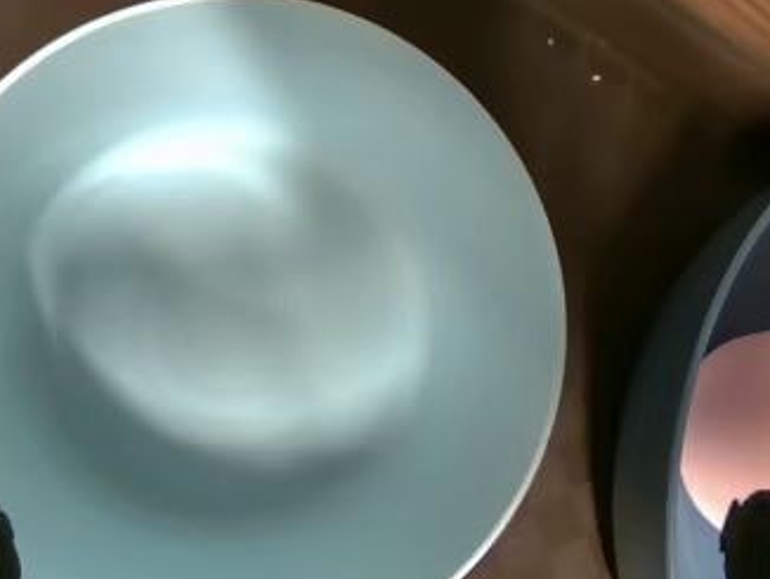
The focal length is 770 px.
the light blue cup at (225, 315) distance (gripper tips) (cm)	9.0
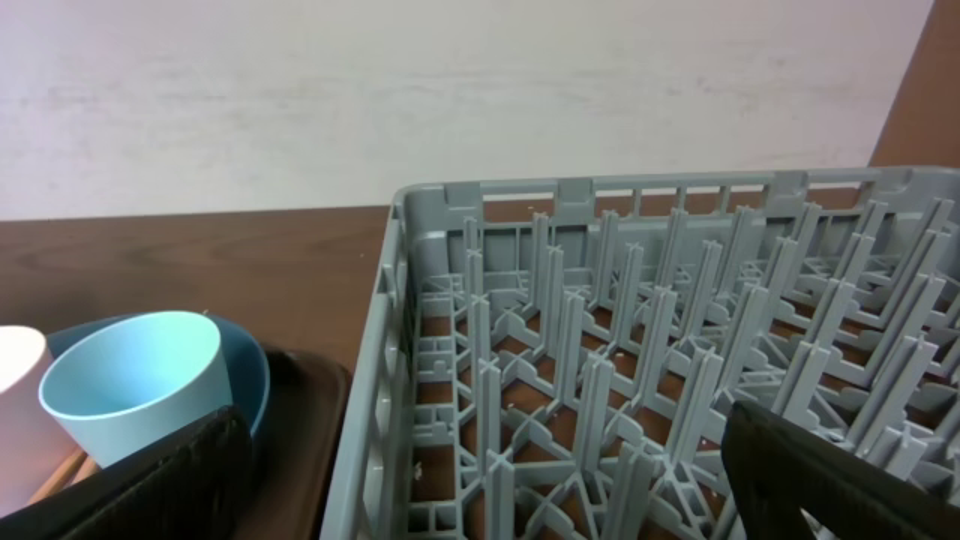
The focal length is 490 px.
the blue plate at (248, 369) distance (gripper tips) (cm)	25.0
